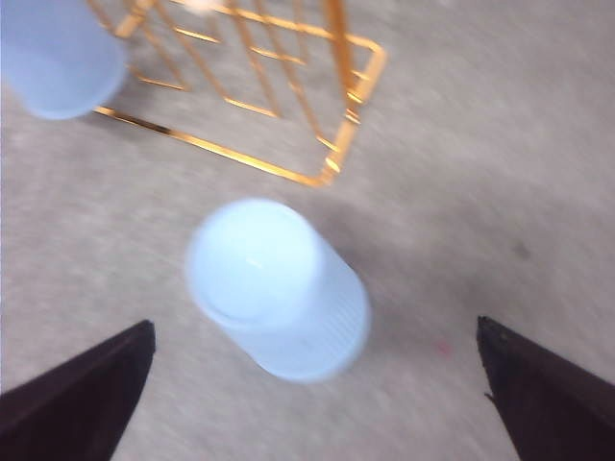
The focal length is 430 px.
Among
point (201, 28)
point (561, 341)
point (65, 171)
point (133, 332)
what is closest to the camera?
point (133, 332)

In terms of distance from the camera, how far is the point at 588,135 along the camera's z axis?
11.52 inches

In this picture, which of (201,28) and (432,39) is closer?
(432,39)

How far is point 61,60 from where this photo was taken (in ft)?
0.92

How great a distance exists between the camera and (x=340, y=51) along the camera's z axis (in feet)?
0.85

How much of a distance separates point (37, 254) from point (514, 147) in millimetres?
352

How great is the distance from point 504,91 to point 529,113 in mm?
24

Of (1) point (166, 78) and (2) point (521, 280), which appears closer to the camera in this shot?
(2) point (521, 280)

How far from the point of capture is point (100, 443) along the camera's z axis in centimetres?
8.8

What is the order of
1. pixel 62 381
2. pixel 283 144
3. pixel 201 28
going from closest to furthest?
pixel 62 381, pixel 283 144, pixel 201 28

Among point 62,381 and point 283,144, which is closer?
point 62,381

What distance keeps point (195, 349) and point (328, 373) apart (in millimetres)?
88

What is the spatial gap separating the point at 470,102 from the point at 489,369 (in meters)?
0.25

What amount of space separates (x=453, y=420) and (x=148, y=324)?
193mm

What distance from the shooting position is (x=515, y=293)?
264mm

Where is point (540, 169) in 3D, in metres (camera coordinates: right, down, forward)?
(0.149, -0.040, 0.290)

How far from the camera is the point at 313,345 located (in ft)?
0.69

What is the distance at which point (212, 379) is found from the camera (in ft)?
0.90

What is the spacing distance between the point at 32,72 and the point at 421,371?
0.31 meters

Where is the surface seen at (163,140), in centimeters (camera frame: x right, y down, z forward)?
(-12.0, -7.0, 34.5)

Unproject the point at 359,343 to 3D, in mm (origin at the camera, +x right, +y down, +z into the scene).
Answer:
(27, 70, 268)

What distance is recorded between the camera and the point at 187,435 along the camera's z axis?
26.4 cm

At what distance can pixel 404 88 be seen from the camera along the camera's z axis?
32.8 cm
